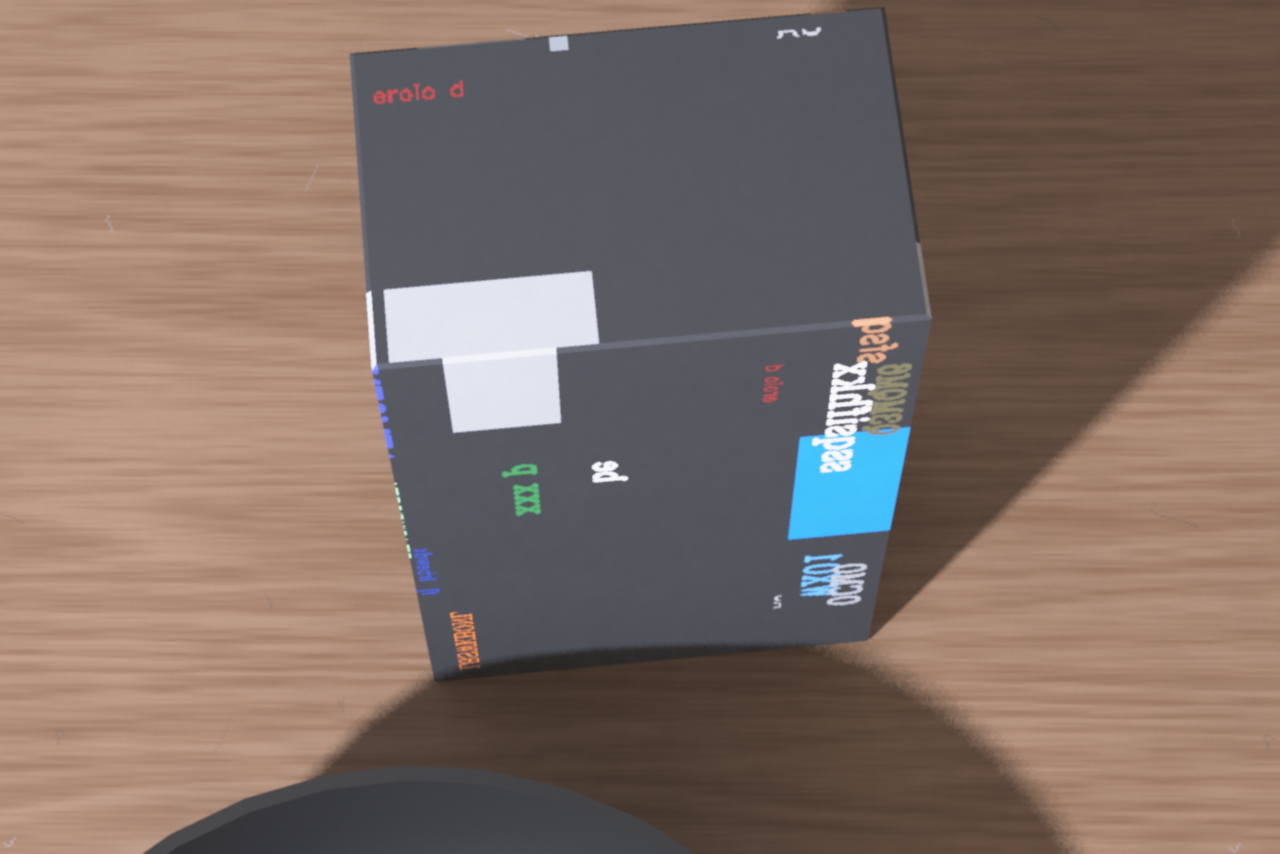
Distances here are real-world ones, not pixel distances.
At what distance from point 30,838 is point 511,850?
0.110 meters

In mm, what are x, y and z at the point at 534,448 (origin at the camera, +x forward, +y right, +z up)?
(553, -19, -4)

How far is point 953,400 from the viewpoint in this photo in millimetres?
694

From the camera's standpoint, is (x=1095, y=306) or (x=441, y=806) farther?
(x=1095, y=306)

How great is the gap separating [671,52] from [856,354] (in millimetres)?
62

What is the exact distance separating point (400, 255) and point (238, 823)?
140 millimetres

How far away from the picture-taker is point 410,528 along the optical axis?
583 mm

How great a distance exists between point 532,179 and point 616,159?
1.5cm

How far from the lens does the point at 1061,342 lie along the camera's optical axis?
699 mm

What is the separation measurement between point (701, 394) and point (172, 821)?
0.184 meters

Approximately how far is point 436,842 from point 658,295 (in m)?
0.151

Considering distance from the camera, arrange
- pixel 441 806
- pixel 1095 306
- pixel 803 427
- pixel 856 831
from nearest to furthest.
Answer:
pixel 803 427 → pixel 441 806 → pixel 856 831 → pixel 1095 306

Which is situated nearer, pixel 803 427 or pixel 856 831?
pixel 803 427

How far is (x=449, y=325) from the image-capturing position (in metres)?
0.518

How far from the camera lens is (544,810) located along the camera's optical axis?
0.608 metres

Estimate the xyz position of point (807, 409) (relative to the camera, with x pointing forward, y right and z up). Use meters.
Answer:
(0.549, 0.030, 0.003)

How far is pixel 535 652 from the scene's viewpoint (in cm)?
65.6

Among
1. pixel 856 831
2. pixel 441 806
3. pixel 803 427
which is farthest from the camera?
pixel 856 831

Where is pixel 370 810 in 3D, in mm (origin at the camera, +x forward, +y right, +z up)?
(613, -54, -76)

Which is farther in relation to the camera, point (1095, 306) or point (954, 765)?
point (1095, 306)

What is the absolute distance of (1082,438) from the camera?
27.17 inches

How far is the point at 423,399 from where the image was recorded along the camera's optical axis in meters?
0.529

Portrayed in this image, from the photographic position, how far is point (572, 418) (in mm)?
543
